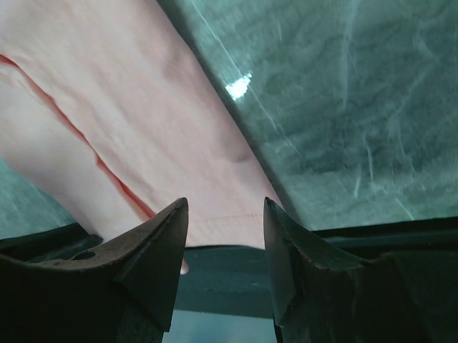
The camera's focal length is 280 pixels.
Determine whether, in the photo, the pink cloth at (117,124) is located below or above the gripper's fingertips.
Above.
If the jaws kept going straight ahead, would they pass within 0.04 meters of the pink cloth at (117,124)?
No.
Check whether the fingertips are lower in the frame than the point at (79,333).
No.
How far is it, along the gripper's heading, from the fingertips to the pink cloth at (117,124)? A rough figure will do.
6 centimeters.
